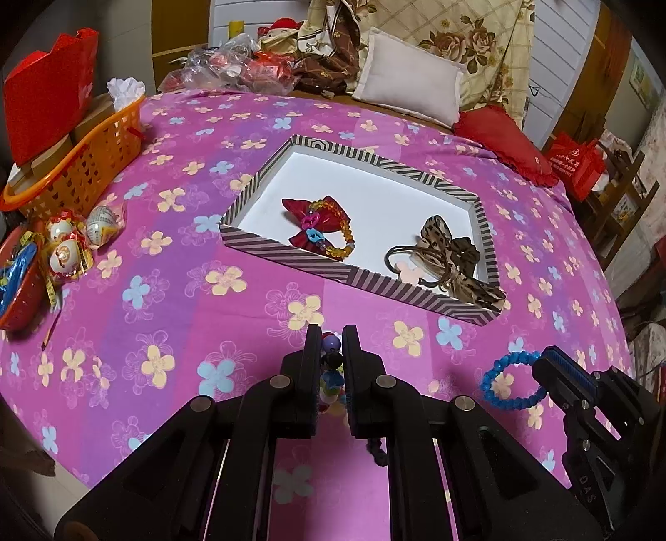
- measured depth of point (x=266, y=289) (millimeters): 257
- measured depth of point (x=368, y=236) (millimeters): 317
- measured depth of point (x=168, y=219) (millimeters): 287
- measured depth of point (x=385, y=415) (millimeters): 69
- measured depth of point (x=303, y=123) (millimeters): 482
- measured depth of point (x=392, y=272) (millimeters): 292
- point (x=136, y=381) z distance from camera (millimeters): 176
